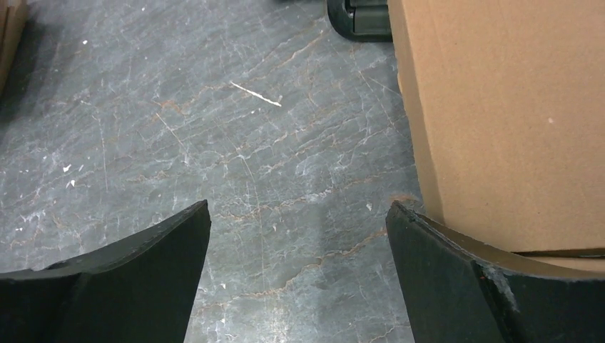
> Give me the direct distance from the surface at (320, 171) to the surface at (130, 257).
~17.3 cm
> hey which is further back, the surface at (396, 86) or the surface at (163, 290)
the surface at (396, 86)
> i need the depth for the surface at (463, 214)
~12.2 cm
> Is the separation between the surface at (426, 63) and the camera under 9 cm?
no
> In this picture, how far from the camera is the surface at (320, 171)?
~24.2 cm
